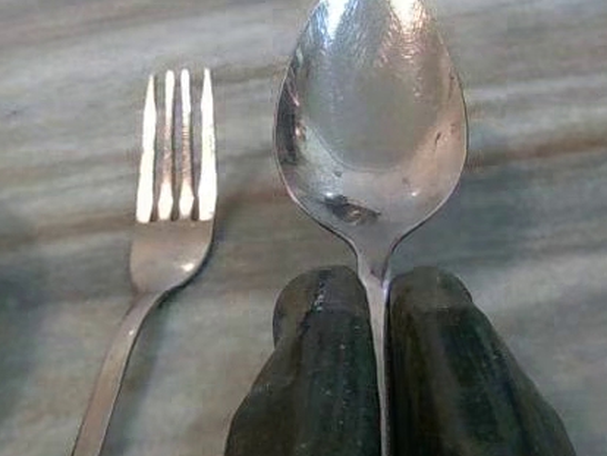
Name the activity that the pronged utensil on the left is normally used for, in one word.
Eating
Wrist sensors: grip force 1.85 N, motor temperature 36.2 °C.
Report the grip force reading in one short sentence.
The grip force is 1.85 N.
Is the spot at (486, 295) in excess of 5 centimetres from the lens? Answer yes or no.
Yes.
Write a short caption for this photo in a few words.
Gripper holding a spoon beside a fork
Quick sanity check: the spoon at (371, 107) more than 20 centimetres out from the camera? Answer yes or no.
No.
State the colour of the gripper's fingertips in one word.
Black
